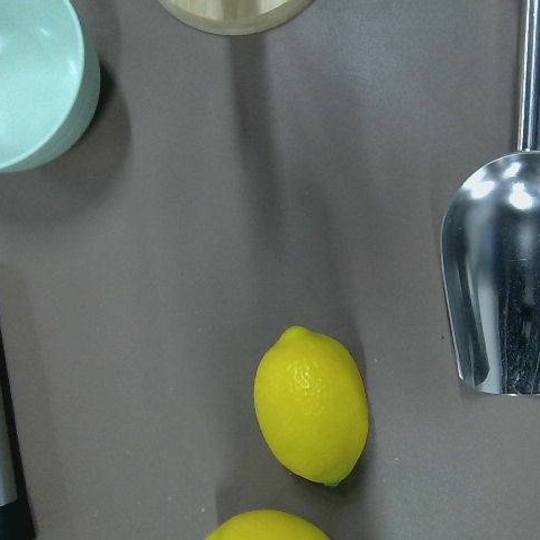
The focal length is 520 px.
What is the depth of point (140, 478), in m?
0.36
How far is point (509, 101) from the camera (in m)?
0.34
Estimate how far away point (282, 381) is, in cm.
28.9
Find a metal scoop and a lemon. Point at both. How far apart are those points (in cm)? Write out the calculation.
Metal scoop: pixel (531, 224), depth ≈ 29.8 cm
Lemon: pixel (311, 402), depth ≈ 28.3 cm
Offset across the image ≈ 15.9 cm
Depth offset = 29.8 − 28.3 = 1.5 cm
Distance = √(offset across the image² + depth offset²) = √(15.9² + 1.5²) = 16.0 cm
